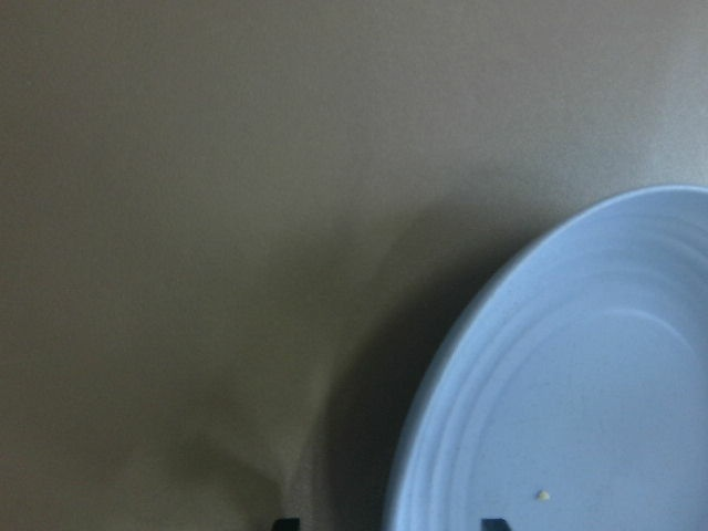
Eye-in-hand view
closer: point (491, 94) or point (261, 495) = Point (261, 495).
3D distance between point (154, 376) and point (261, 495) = 4.9 centimetres.
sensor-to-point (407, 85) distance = 16.8 centimetres.
